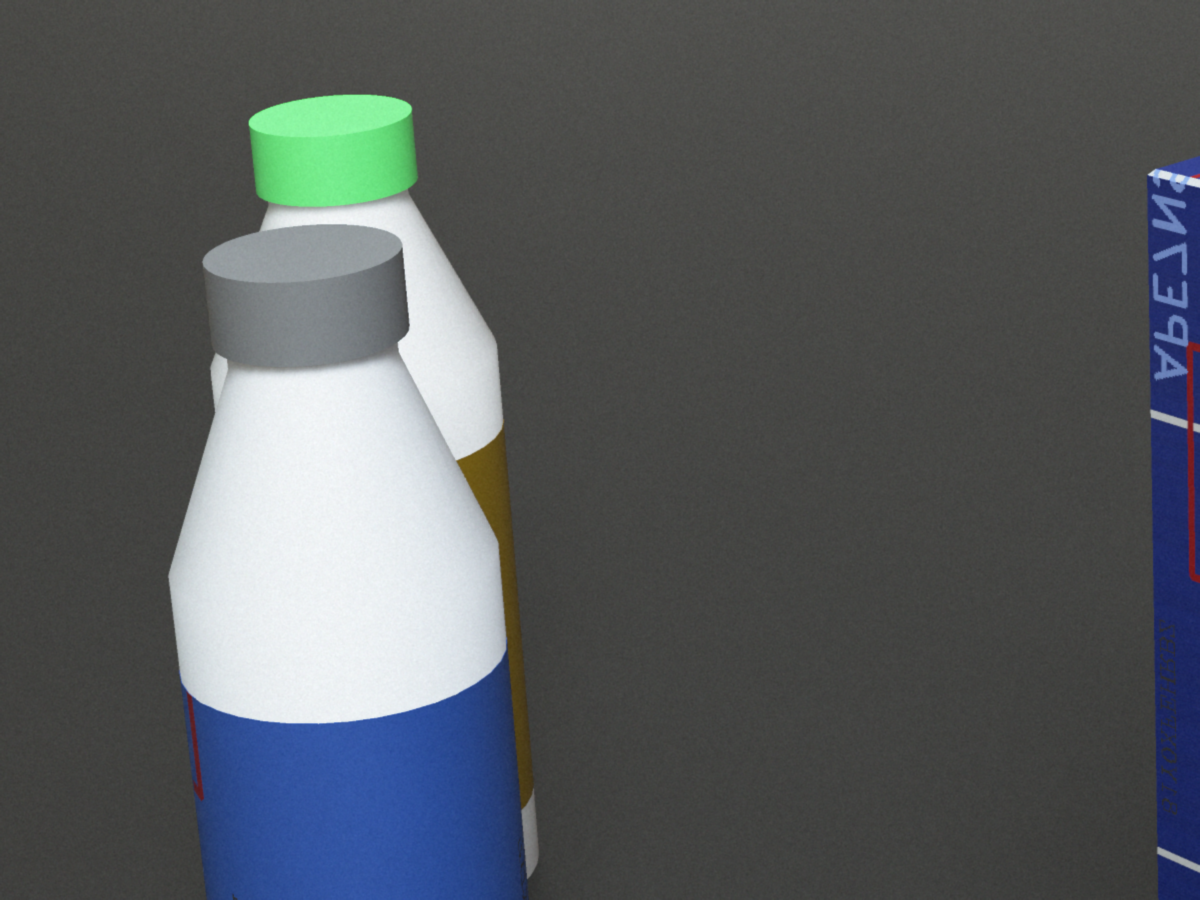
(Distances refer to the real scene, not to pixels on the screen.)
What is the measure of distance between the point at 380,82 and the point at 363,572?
0.809 meters

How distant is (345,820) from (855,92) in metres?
0.753

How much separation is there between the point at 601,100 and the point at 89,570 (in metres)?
0.452

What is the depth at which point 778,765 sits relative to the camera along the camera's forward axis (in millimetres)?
721

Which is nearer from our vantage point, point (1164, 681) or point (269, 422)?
point (1164, 681)

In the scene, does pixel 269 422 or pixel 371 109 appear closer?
pixel 269 422

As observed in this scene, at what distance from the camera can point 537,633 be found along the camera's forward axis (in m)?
0.796

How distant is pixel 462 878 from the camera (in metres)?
0.535

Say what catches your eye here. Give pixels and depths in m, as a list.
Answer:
- bottle [339, 600]: 0.514 m

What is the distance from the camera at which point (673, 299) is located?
1027mm

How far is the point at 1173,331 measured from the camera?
450 millimetres

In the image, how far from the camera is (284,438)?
1.688 ft

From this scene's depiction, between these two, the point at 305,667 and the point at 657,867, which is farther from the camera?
the point at 657,867

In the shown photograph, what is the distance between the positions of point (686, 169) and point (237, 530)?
65.8 centimetres

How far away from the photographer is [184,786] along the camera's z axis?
731 mm

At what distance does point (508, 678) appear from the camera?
0.542 meters

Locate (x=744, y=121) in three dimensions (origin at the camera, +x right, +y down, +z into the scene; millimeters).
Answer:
(51, -115, 1216)

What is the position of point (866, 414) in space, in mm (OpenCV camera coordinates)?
(71, -9, 920)
